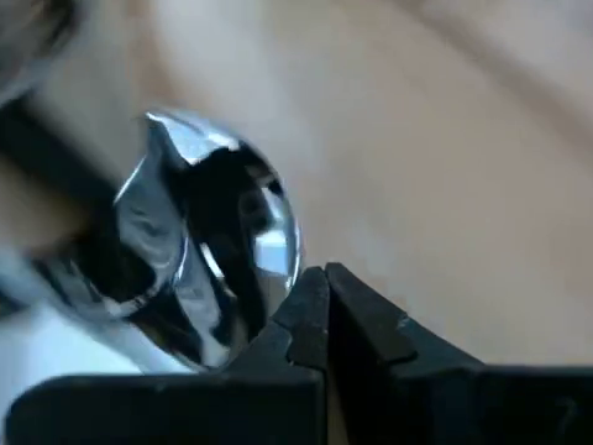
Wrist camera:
point (526, 141)/point (47, 198) closer to camera	Point (526, 141)
camera depth of point (307, 63)	6.7 inches
point (357, 231) ↔ point (51, 223) distance	4.4 inches
closer to viewer point (12, 309) vs point (106, 156)	Point (12, 309)
range point (307, 63) to point (526, 141)	3.5 inches
point (357, 231) distance from viewpoint	4.9 inches
point (51, 223) distance from viewpoint	5.7 inches
